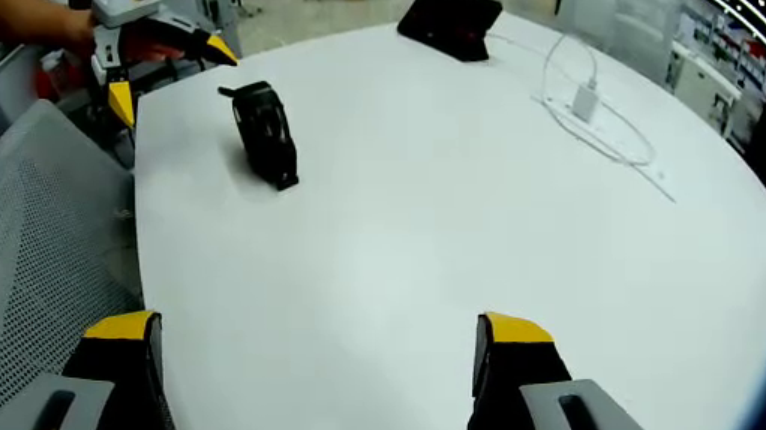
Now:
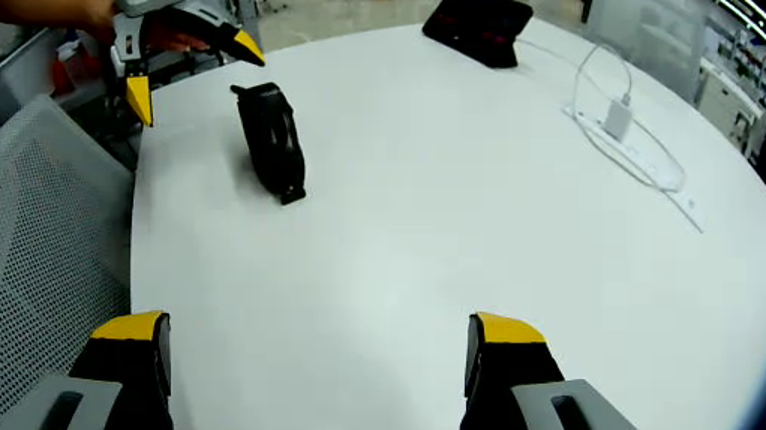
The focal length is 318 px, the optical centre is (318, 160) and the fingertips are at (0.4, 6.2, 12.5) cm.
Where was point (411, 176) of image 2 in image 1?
[394, 162]
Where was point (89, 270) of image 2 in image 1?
[94, 266]
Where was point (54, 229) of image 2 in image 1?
[59, 227]
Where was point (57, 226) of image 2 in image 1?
[62, 225]
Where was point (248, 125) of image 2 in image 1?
[242, 120]
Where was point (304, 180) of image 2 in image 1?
[296, 169]
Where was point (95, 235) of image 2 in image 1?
[98, 233]
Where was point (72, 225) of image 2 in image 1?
[76, 223]
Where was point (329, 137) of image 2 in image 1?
[316, 133]
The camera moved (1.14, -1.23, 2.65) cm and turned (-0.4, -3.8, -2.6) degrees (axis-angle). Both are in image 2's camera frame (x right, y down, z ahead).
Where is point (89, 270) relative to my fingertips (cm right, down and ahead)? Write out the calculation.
Same point in image 1: (94, 266)
Lens distortion: too large to triangulate
Depth by eye ≈ 22.2 cm
Right of the camera ≈ -20.9 cm
Down from the camera ≈ 10.0 cm
From the fingertips = (right, down, depth) - fingertips = (-20.9, 10.0, 22.2) - (0.4, 6.2, 12.5) = (-21.3, 3.8, 9.7) cm
If I closed now, would that point be between the fingertips? no
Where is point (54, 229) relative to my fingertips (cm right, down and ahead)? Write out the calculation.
Same point in image 1: (59, 227)
Lens distortion: too large to triangulate
Depth by eye ≈ 20.7 cm
Right of the camera ≈ -23.7 cm
Down from the camera ≈ 6.2 cm
From the fingertips = (right, down, depth) - fingertips = (-23.7, 6.2, 20.7) - (0.4, 6.2, 12.5) = (-24.1, 0.0, 8.2) cm
If I closed now, would that point be between the fingertips? no
